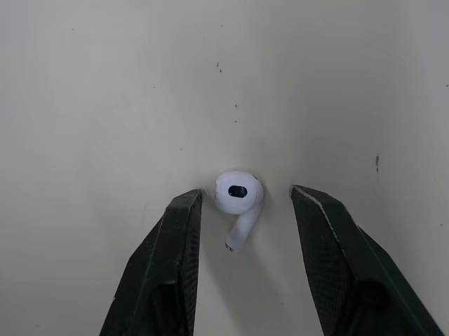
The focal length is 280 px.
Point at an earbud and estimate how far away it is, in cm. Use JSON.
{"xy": [239, 195], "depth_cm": 9.8}
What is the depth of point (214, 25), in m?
0.092
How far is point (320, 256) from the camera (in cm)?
7.4
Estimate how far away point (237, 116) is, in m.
0.098
